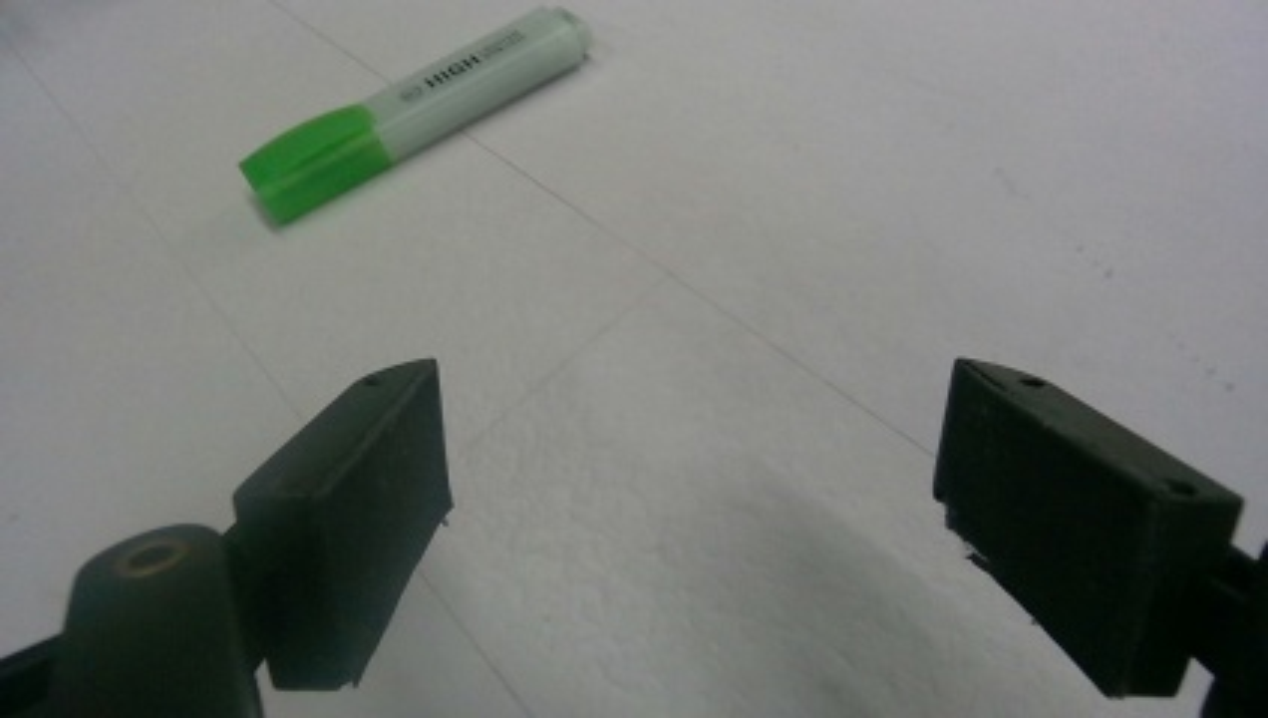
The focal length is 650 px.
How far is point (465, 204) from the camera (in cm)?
19.3
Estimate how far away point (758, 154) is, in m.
0.19
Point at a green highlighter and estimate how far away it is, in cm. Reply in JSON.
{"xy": [351, 142], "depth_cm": 19.4}
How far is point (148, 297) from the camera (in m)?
0.19
